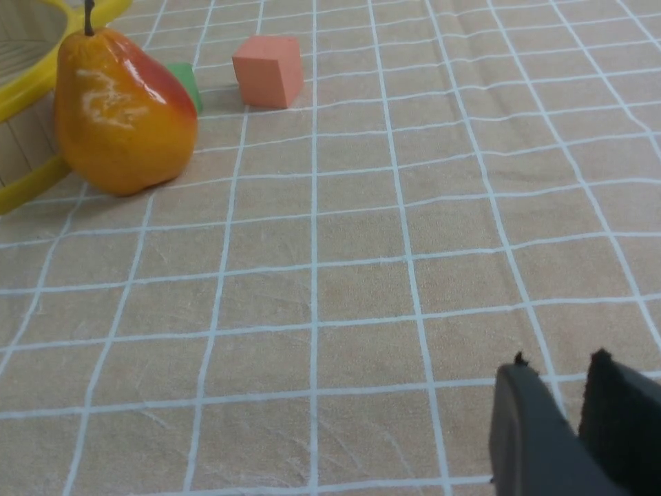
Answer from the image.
Work out which of point (582, 62) and point (554, 268) is closer to the camera. Answer: Checking point (582, 62) against point (554, 268), the one with less depth is point (554, 268).
Quick one: depth of point (629, 311)? Give it in mm. No need to be exact. Answer: In camera coordinates, point (629, 311) has a depth of 277 mm.
How far does point (301, 324) lie from the point of view of this shot? Give it in mm. No need to be exact. Answer: The range from the camera to point (301, 324) is 289 mm.
For point (522, 246) and point (322, 127), whose distance to the camera is larger? Answer: Between point (522, 246) and point (322, 127), the more distant from the lens is point (322, 127).
From the camera's point of view, is point (314, 262) more than 700 mm away? (yes/no) Answer: No.
